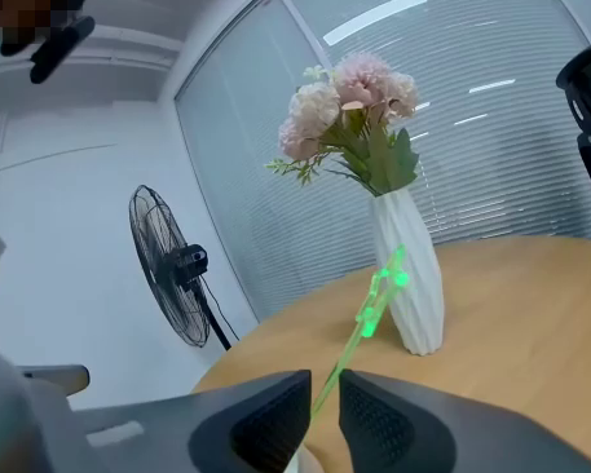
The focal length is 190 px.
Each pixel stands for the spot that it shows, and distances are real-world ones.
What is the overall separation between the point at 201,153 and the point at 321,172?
37.72 inches

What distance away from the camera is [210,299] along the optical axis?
1272 mm

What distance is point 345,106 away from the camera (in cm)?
15.9

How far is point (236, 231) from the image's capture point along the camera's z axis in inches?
50.83

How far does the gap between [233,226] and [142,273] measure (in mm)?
687

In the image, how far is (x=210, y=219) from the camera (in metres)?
1.44

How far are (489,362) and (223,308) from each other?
4.694 feet

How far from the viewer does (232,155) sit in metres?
1.17

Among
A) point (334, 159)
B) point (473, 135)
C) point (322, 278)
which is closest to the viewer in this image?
point (473, 135)

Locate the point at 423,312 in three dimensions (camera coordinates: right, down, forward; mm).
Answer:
(143, 82, 178)

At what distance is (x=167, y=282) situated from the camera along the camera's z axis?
2.864ft

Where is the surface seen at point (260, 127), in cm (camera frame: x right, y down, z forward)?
(-19.3, -58.2, 100.9)

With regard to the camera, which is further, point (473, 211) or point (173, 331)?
point (173, 331)

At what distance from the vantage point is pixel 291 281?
1117 millimetres

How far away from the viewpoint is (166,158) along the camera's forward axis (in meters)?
1.43

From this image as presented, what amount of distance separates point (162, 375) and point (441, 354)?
153.4cm

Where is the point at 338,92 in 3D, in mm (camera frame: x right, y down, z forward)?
(34, -133, 160)

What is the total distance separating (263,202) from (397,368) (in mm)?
1029

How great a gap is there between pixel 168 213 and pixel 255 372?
0.61 m

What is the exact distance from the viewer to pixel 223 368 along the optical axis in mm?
367

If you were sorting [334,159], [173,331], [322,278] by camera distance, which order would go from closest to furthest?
[334,159]
[322,278]
[173,331]

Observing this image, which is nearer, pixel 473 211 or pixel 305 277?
pixel 473 211

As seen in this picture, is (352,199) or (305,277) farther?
(305,277)
